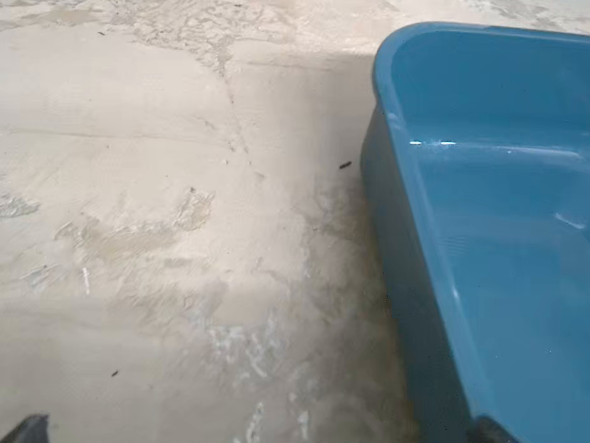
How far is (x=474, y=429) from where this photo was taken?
0.10 m

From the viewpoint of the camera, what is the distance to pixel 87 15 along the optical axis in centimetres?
25.9

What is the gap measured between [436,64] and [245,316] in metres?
0.15

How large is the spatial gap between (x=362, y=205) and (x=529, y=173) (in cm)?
10.0

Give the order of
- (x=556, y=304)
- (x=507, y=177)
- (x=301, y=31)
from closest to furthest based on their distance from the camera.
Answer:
(x=556, y=304) → (x=507, y=177) → (x=301, y=31)

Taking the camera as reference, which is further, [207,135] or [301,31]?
[301,31]

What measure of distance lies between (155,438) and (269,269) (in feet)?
0.25

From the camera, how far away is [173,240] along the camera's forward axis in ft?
0.65

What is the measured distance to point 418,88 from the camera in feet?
0.73

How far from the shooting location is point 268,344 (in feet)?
0.61

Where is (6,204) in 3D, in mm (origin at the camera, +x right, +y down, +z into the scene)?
(-133, -8, 188)

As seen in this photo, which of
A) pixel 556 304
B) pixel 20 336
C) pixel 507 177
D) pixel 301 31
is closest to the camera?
pixel 20 336

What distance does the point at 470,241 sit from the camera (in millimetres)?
220

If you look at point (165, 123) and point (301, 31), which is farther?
point (301, 31)

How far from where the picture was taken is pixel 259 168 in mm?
228

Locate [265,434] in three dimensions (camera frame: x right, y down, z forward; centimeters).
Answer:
(-1.2, 7.2, 16.9)

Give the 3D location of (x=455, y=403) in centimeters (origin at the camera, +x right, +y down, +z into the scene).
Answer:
(4.5, 4.8, 13.5)

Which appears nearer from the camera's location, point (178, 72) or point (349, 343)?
point (349, 343)

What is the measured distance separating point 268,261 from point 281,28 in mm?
169

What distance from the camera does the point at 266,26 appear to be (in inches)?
11.35

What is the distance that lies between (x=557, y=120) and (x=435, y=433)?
7.56 inches

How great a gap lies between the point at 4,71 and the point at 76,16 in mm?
62

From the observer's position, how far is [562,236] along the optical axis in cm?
23.2
